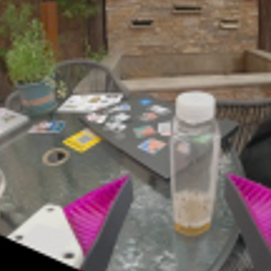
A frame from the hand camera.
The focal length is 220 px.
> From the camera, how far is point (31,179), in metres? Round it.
0.41 m
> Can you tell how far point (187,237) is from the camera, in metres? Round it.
0.28 m
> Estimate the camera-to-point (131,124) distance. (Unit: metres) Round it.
0.54 m
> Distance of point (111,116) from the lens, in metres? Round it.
0.58 m
